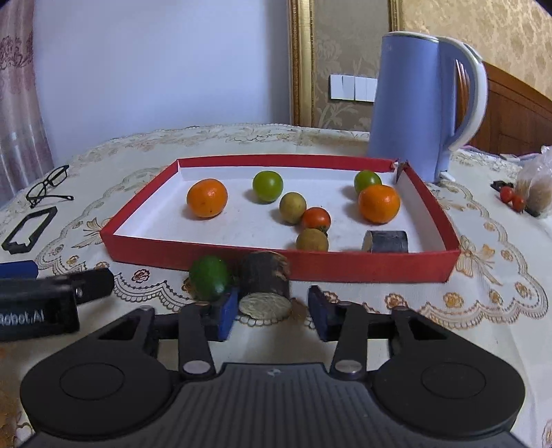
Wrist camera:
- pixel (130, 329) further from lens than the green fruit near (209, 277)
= no
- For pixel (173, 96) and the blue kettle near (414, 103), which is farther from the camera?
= pixel (173, 96)
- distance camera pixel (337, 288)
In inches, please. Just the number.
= 7.4
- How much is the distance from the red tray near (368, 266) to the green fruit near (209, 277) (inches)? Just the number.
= 4.3
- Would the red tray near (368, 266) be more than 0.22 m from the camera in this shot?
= no
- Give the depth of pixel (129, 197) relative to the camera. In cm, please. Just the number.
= 32.7
